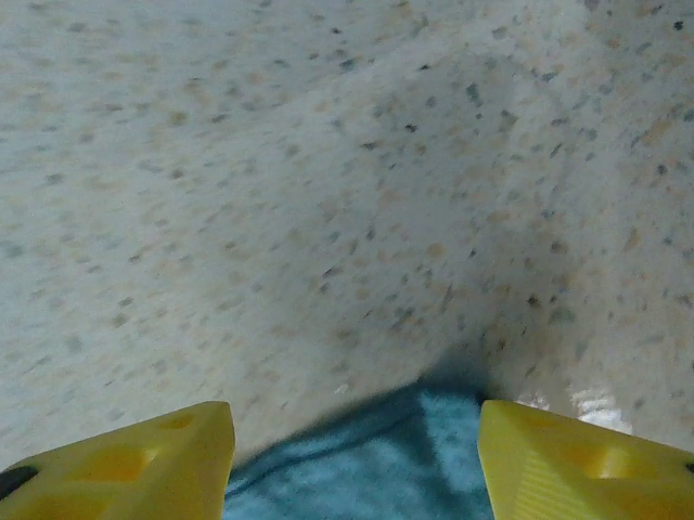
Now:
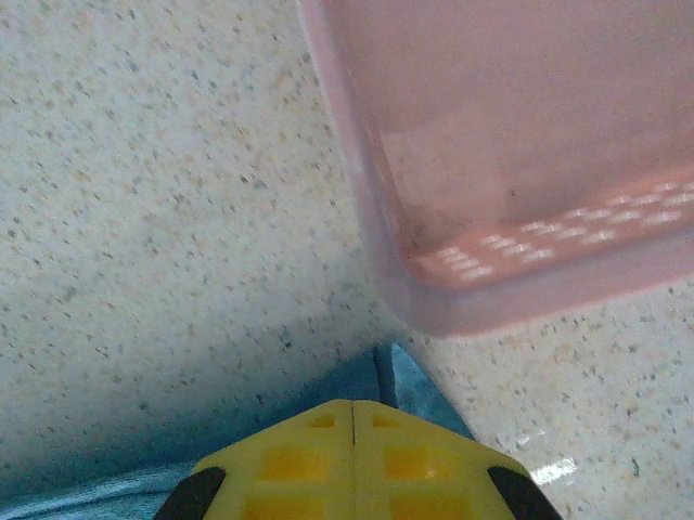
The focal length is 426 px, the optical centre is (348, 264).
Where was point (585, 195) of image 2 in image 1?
out of view
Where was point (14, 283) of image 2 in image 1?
[126, 386]
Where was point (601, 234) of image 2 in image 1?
out of view
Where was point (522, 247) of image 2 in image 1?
out of view
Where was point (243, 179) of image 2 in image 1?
[533, 301]
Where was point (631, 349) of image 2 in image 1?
out of view
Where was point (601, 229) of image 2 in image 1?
out of view
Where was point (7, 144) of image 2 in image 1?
[106, 181]
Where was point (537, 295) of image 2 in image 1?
out of view
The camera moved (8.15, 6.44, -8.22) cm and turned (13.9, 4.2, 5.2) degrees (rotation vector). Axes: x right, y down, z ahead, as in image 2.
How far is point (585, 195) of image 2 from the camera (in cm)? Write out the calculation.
Match in image 1: out of view, so can't triangulate
Depth by eye ≈ 16.5 cm
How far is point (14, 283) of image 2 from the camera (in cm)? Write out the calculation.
Match in image 1: (126, 386)
Lens distortion: small
Without the rotation = (126, 386) rotated by (-13.9, -4.2, -5.2) degrees = (74, 543)
Disparity in y = 543 − 283 = 260 px
Pixels from centre = 543 − 264 = 279 px
Depth = (focal length × move down − pixels from centre × move ahead) ÷ disparity = (426 × 6.44 − 279 × (-8.22)) ÷ 260 = (2743.44 − (-2293.38)) ÷ 260 = 5036.82 ÷ 260 = 19.4 cm
